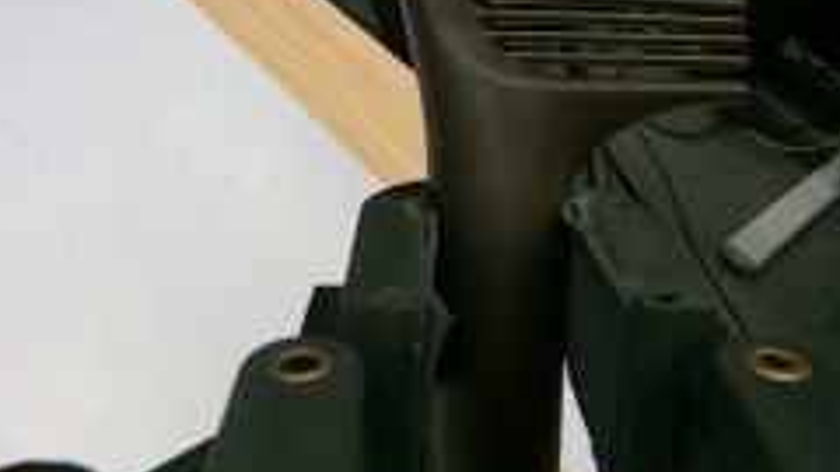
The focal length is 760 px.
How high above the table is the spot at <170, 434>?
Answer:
About 0 millimeters
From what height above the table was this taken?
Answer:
About 267 millimeters
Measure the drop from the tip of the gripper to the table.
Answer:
About 184 millimeters
